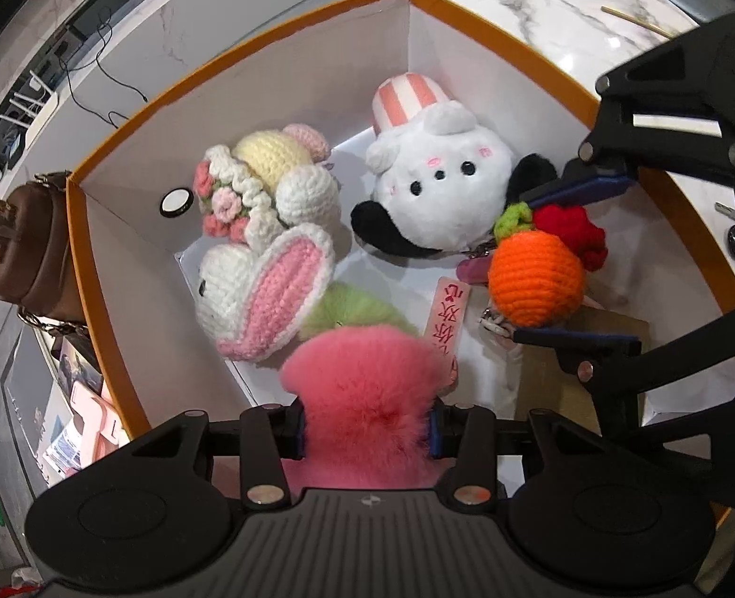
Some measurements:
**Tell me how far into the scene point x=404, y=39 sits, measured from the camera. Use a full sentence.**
The camera sees point x=404, y=39 at a depth of 17.2 cm.

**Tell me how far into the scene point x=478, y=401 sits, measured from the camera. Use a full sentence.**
The distance between the lens and point x=478, y=401 is 18.9 cm.

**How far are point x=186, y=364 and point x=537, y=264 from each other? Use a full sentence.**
The direct distance between point x=186, y=364 and point x=537, y=264 works out to 15.8 cm.

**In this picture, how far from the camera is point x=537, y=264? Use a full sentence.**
From where the picture was taken, point x=537, y=264 is about 11.7 cm away.

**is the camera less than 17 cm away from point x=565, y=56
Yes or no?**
no

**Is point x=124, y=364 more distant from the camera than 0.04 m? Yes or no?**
yes

